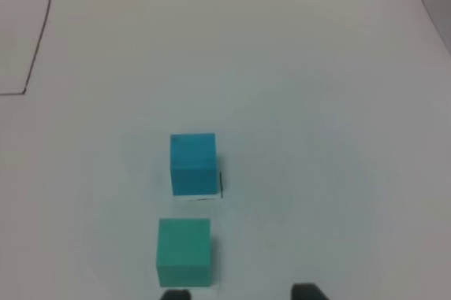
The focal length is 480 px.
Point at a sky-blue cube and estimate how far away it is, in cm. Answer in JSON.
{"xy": [194, 163], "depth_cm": 41.0}
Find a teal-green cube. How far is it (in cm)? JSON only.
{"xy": [184, 252], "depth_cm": 36.1}
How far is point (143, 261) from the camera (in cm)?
39.8
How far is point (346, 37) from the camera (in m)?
0.597
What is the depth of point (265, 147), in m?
0.481
